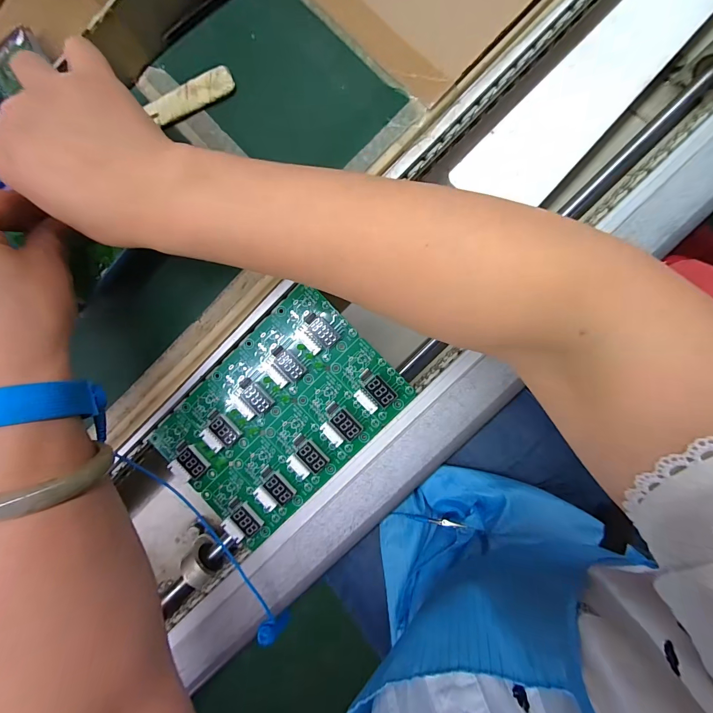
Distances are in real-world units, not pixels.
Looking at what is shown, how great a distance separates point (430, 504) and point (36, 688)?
0.378m

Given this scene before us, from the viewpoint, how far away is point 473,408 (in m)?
0.257

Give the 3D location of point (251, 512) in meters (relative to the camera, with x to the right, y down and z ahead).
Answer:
(-0.083, 0.124, 0.280)

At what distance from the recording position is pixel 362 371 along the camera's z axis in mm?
273

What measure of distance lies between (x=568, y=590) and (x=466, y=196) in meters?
0.247

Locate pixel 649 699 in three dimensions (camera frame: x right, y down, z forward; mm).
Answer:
(122, 143, 147)

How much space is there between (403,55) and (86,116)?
212 mm

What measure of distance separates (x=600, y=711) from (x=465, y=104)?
1.196ft

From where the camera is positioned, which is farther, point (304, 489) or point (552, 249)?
point (304, 489)

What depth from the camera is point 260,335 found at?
28.0cm

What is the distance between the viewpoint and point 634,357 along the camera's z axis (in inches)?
5.07

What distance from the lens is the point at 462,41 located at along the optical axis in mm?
250

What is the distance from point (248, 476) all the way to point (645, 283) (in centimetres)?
27.7

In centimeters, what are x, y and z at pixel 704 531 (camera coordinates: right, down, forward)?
(11.2, 5.6, 11.4)

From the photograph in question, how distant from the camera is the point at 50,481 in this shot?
0.186 m

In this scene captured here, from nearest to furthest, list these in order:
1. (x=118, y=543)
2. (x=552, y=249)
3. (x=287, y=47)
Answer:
(x=552, y=249), (x=118, y=543), (x=287, y=47)

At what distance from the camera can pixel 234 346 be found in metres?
0.282

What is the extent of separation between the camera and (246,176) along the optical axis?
16.1 centimetres

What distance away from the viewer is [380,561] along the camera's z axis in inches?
16.80

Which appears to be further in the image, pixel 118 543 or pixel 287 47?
pixel 287 47

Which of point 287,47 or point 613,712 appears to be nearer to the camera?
point 613,712

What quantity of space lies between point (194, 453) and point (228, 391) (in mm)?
56

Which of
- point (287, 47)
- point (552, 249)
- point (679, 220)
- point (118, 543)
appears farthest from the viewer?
point (287, 47)
